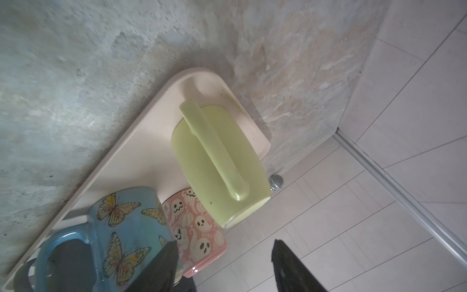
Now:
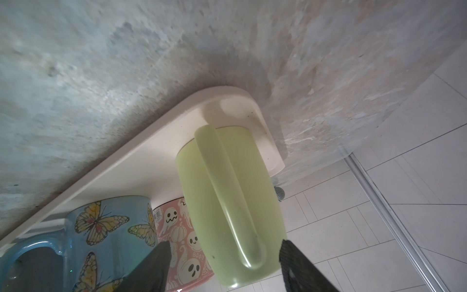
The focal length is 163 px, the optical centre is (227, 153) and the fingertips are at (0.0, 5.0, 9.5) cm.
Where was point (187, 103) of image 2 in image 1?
[168, 83]
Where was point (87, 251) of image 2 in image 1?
[110, 232]
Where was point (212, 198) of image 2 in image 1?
[206, 164]
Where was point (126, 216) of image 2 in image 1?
[138, 202]
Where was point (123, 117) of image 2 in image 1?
[126, 105]
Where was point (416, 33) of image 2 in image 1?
[334, 7]
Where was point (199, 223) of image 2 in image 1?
[198, 187]
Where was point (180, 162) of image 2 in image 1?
[174, 141]
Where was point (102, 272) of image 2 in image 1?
[125, 245]
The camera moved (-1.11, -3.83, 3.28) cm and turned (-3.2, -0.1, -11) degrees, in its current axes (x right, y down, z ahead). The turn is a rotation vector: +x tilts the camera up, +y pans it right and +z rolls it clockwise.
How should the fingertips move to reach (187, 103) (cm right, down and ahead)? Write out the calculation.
Same point in image 1: (168, 83)
Lens distortion: small, but non-square pixels can throw off triangulation
Depth by eye: about 9.3 cm
Right of the camera: about -2.3 cm
Down from the camera: about -2.7 cm
Offset = (right, down, depth) - fingertips = (-2.3, -2.7, 9.3) - (0.0, 5.0, 9.5) = (-2.3, -7.7, -0.2) cm
Is that point where the fingertips would close? no
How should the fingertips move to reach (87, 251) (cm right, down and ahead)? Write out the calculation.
Same point in image 1: (110, 232)
Lens distortion: small
Without the rotation = (110, 232) rotated by (3.2, 0.1, 11) degrees = (101, 198)
Parallax in y = 198 - 251 = -53 px
Pixels from centre = 198 - 153 = 45 px
Depth = (focal length * move down - pixels from centre * move ahead) / parallax = (163 * (-3.83) - 45 * 3.28) / (-53) = (-624.29 - 147.6) / (-53) = -771.89 / (-53) = 14.6 cm
Right of the camera: about -12.5 cm
Down from the camera: about 8.2 cm
Offset = (right, down, depth) - fingertips = (-12.5, 8.2, 14.6) - (0.0, 5.0, 9.5) = (-12.5, 3.2, 5.1) cm
Is that point where the fingertips would close? no
